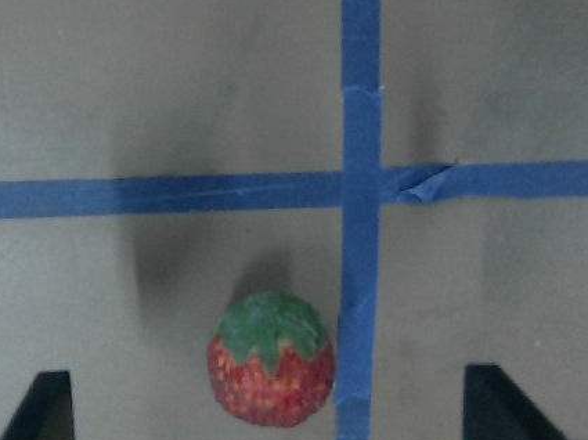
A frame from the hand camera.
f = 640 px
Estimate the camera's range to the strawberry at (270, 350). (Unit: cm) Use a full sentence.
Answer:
From the viewpoint of this photo, the strawberry at (270, 350) is 15.0 cm away.
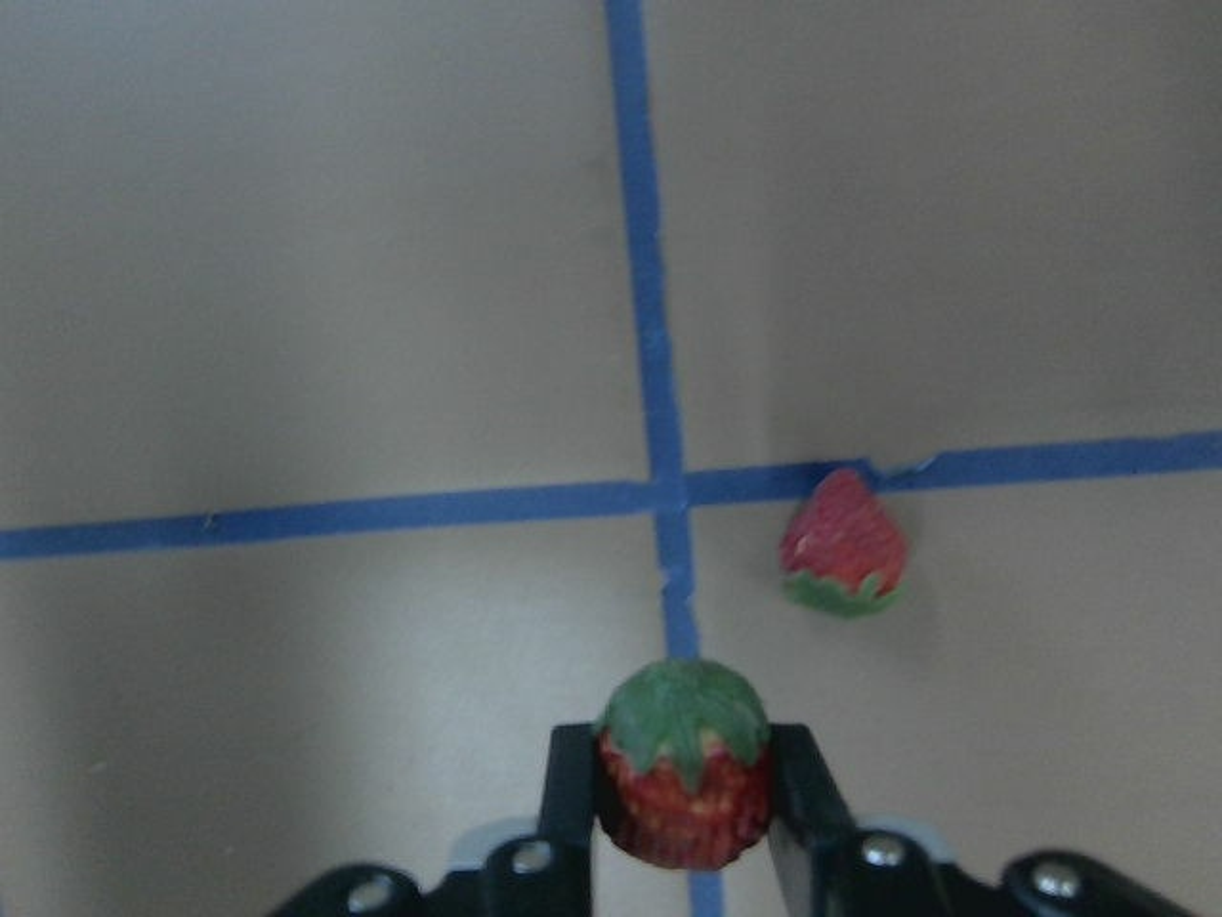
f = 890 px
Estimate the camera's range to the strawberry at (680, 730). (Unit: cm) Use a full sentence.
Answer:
From the viewpoint of this photo, the strawberry at (680, 730) is 13.4 cm away.
